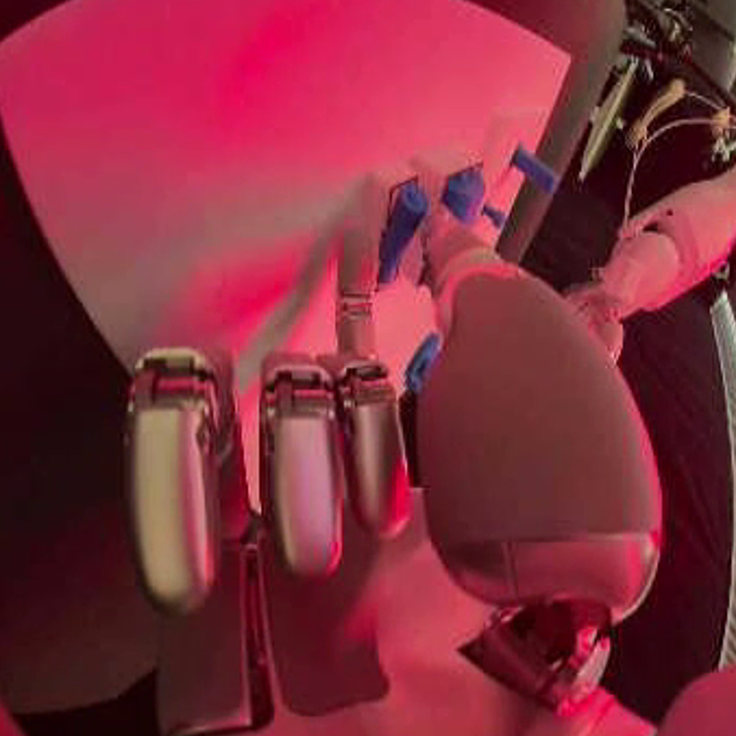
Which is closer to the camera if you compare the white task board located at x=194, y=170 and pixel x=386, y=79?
white task board located at x=194, y=170
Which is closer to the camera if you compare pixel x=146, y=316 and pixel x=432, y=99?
pixel x=146, y=316
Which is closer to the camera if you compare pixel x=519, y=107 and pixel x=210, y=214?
pixel x=210, y=214
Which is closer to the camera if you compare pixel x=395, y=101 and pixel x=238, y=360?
pixel x=395, y=101
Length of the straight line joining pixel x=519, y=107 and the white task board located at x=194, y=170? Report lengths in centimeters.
23.0
